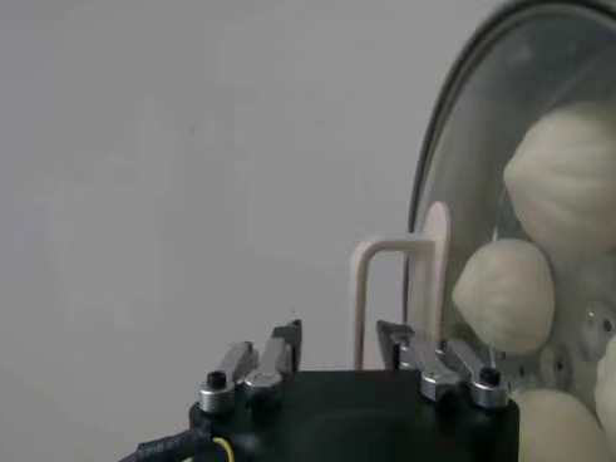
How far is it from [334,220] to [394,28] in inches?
9.64

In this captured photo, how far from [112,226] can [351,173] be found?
311 millimetres

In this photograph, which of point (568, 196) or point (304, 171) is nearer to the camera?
point (568, 196)

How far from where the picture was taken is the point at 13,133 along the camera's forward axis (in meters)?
0.524

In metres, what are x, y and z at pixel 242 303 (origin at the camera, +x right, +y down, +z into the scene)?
(-0.083, 0.092, 0.528)

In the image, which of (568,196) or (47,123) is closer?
(568,196)

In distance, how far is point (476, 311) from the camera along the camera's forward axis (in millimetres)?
278

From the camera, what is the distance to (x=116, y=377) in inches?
21.23

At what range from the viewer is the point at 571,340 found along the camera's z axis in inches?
9.50

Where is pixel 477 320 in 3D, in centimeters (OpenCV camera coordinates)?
(11.8, 6.2, 28.1)

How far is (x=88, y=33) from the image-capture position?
51.4cm

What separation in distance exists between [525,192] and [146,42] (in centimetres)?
48.0

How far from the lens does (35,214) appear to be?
0.531 m

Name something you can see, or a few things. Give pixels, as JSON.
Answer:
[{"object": "glass cover", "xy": [478, 127]}]

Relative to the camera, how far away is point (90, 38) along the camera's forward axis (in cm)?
51.4

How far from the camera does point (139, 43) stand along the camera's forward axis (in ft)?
1.678

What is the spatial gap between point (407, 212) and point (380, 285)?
9.8 centimetres
